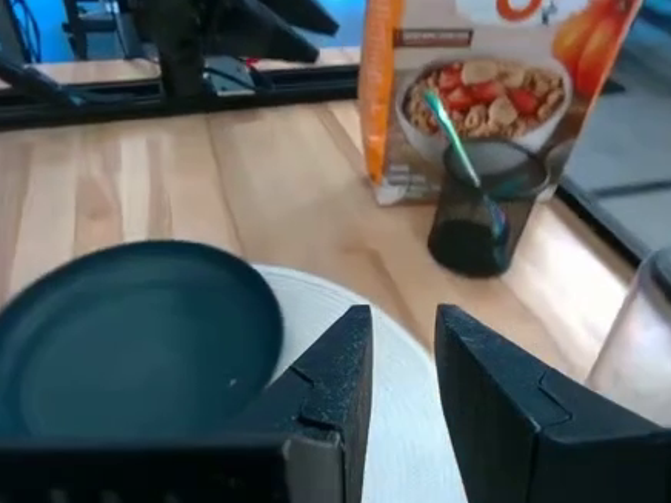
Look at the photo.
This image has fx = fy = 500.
Q1. left/right distance from the fingertips to the spoon
Answer in cm. Answer in JSON. Positive means right.
A1. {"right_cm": 4.5}

Q2. How far forward until the jaws are level with the spoon in cm? Answer in JSON.
A2. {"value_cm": 38.3}

Q3. Looking at the wrist camera feed, what's the up/down separation between the spoon and the gripper's pointing line in cm? Answer in JSON. Use signs: + is down.
A3. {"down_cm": -2.2}

